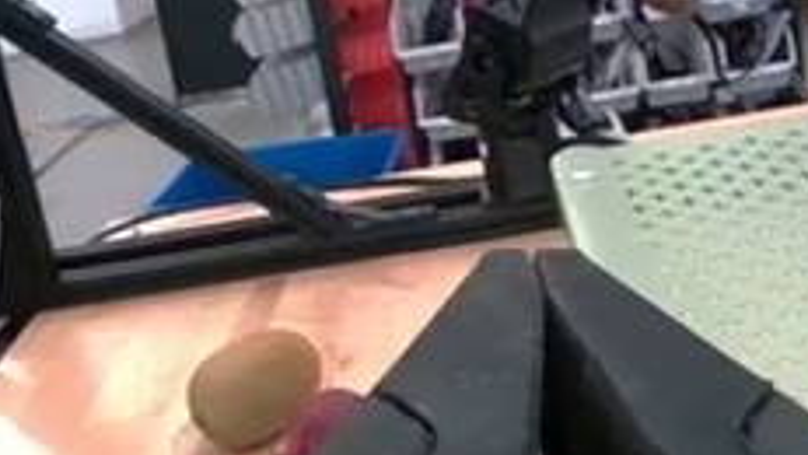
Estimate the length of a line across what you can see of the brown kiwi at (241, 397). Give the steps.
True size ≈ 6.7 cm
Edge pixels: (206, 434), (302, 337)
Apparent size = √((302 − 206)² + (434 − 337)²) = 136 px
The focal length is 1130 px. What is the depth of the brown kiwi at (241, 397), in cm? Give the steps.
Depth = focal length × true size ÷ apparent size = 1130 × 6.7 ÷ 136 = 55.7 cm
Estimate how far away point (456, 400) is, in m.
0.07
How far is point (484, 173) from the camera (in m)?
0.82
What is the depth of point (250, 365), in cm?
56.4
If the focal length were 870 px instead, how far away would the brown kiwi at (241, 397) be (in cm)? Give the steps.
Depth = focal length × true size ÷ apparent size = 870 × 6.7 ÷ 136 = 42.9 cm
